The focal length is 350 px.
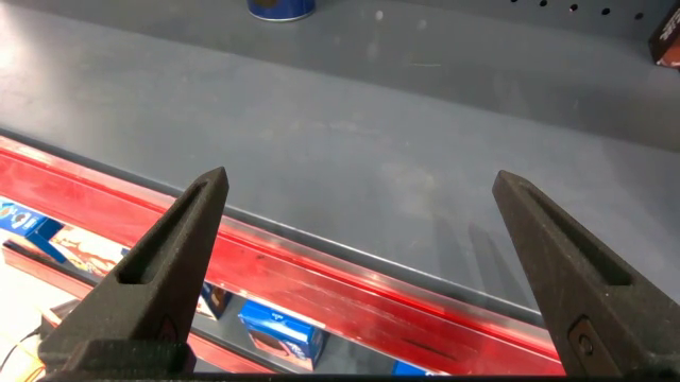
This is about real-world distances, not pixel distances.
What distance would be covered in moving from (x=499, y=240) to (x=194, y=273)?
0.446 ft

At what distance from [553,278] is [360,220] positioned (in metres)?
0.095

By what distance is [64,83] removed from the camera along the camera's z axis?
24.6cm

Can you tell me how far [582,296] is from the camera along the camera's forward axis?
0.259 ft

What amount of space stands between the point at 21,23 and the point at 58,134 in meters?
0.163

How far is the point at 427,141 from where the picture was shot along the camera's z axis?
205 mm

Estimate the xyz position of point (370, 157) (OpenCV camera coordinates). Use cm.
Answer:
(1.8, -1.9, 19.8)

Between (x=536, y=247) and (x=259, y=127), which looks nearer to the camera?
(x=536, y=247)

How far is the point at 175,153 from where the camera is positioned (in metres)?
0.202

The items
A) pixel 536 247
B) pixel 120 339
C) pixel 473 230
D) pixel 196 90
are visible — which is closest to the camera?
pixel 120 339

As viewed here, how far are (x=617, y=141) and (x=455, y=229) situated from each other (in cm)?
12.8

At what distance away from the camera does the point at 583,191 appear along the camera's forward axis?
0.606ft

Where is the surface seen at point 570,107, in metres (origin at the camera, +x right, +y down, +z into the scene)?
(0.151, -0.054, 0.226)

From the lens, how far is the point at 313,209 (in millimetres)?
177

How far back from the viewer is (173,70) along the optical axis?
0.827 ft

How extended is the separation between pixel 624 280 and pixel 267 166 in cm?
16.1

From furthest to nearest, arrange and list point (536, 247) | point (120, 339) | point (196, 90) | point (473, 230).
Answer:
point (196, 90) > point (473, 230) > point (536, 247) > point (120, 339)

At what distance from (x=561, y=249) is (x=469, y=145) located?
125 mm

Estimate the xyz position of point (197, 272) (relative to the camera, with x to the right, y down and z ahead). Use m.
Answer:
(-0.039, 0.023, 0.096)

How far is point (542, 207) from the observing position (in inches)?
4.05

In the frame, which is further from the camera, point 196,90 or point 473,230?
point 196,90

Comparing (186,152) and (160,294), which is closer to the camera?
(160,294)

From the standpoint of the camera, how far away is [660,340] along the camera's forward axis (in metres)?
0.065
